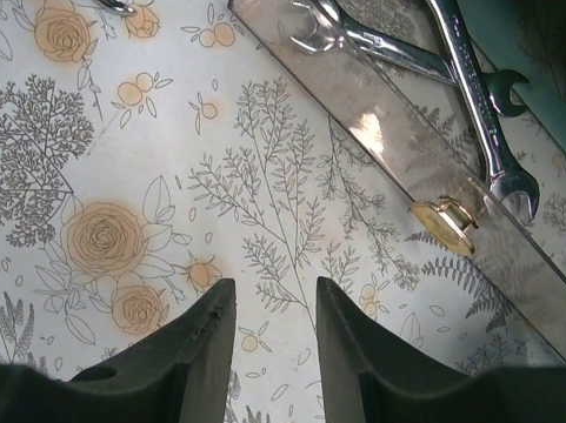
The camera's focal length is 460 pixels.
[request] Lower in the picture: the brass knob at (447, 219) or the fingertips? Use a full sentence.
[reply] In the picture, the fingertips appear lower than the brass knob at (447, 219).
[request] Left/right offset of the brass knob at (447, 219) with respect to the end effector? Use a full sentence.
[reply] The TCP must translate sideways to align with the brass knob at (447, 219), by 85 millimeters right.
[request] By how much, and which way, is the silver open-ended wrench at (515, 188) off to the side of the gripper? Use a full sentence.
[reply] In the left-right direction, the silver open-ended wrench at (515, 188) is displaced from the claw by 146 millimeters right.
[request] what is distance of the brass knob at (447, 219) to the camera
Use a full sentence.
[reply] From the lens, the brass knob at (447, 219) is about 231 millimeters away.
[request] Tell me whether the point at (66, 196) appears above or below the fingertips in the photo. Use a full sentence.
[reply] In the photo, the point at (66, 196) is above the fingertips.
